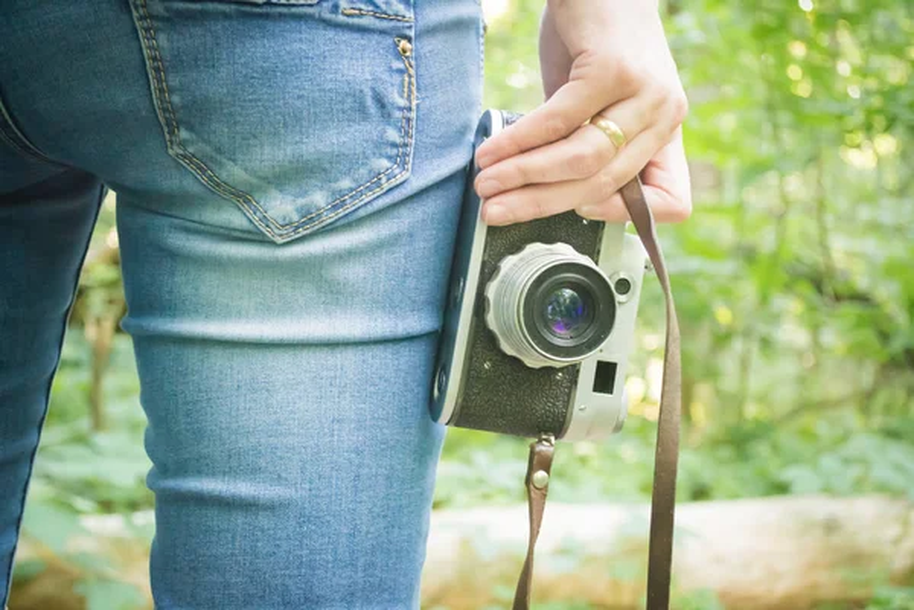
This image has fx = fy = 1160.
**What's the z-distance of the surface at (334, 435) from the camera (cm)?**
39.8

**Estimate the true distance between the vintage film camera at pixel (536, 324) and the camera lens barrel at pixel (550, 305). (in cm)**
0.9

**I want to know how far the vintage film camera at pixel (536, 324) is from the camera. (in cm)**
46.4

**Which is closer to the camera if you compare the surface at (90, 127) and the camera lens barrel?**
surface at (90, 127)

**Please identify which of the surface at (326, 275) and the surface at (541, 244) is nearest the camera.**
surface at (326, 275)

